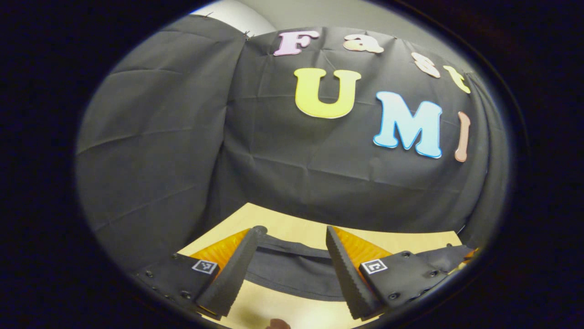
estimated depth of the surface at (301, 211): 33.1 in
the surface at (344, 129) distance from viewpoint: 26.2 in
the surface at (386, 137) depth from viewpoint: 22.7 in
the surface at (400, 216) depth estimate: 23.8 in
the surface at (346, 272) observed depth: 2.4 in
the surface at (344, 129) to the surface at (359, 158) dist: 7.1 in
